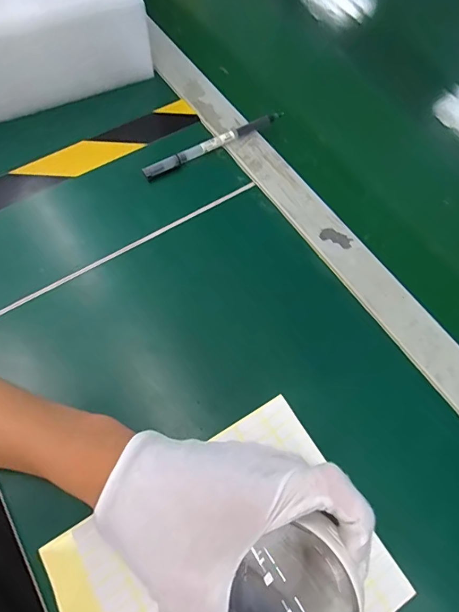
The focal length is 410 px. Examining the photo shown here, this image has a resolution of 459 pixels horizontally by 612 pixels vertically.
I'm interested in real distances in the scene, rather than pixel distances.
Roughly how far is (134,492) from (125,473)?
12 mm

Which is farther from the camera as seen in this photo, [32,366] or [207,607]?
[32,366]

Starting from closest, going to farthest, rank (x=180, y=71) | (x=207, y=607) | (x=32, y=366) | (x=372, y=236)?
(x=207, y=607)
(x=32, y=366)
(x=180, y=71)
(x=372, y=236)

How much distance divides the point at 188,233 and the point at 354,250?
150mm

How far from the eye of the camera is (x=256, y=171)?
40.8 centimetres

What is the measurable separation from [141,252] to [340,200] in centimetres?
27.2

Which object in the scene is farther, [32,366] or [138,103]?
[138,103]

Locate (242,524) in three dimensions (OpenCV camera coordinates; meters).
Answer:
(0.007, 0.109, 0.205)

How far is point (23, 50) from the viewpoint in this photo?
40.8 cm

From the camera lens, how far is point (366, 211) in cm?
51.5

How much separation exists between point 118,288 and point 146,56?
0.292 metres

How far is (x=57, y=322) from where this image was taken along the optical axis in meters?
0.336

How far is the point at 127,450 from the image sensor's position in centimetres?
23.7

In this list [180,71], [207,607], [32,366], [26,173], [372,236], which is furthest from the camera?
[372,236]

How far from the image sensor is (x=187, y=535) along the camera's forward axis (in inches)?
8.12

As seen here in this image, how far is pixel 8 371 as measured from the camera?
0.321 metres

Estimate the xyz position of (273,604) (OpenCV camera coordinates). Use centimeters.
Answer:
(2.2, 14.8, 20.4)

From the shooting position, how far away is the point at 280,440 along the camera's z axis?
0.295 m

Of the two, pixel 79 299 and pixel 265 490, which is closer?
pixel 265 490

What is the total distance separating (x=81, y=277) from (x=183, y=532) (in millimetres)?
227

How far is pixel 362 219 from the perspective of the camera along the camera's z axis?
51.9 centimetres

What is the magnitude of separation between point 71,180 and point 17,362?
7.15 inches

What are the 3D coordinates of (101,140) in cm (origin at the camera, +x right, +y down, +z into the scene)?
(-13.2, -17.0, 42.3)
